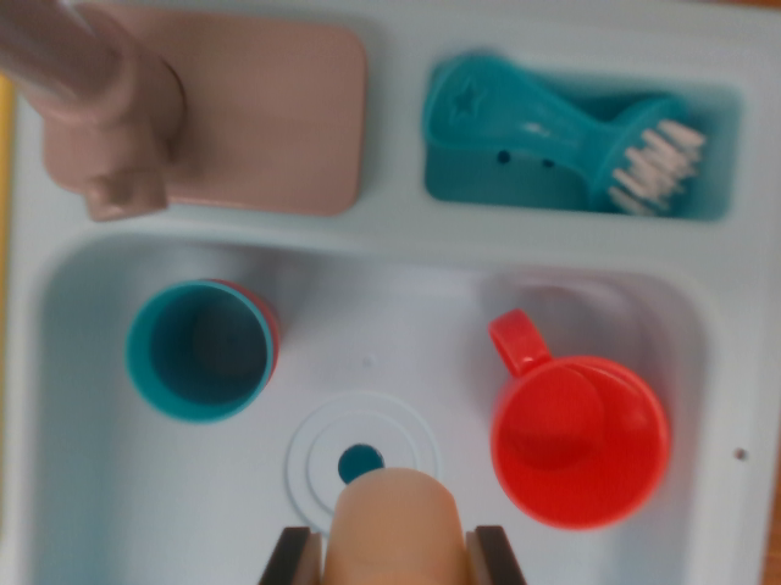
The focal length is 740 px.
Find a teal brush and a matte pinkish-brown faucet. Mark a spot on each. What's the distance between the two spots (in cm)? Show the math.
Teal brush: pixel (568, 137), depth ≈ 22.9 cm
Matte pinkish-brown faucet: pixel (110, 111), depth ≈ 15.6 cm
Offset in the image plane ≈ 11.2 cm
Depth offset = 22.9 - 15.6 = 7.3 cm
Total distance = √(offset in the image plane² + depth offset²) = √(11.2² + 7.3²) = 13.4 cm
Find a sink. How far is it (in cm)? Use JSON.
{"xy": [86, 489], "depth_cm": 26.0}
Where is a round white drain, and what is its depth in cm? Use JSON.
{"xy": [320, 453], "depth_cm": 28.9}
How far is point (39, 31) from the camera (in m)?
0.12
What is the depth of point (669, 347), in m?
0.25
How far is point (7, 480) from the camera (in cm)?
22.2
